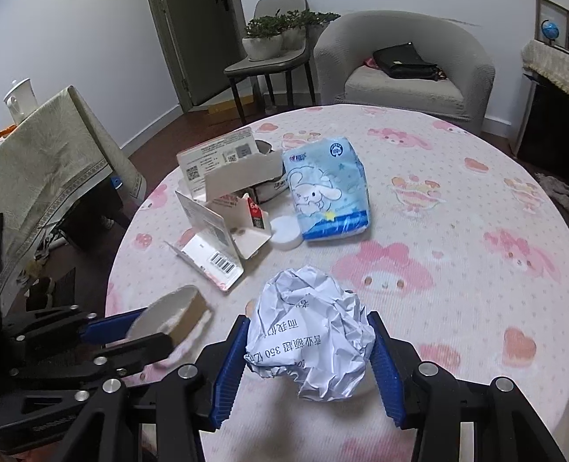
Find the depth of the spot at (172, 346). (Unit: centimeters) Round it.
14 centimeters
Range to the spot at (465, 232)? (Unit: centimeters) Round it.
19 centimeters
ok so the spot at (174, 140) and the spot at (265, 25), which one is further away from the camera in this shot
the spot at (174, 140)
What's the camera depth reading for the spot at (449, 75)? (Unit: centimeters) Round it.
88 centimeters
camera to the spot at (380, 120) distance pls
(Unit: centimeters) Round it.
34 centimeters
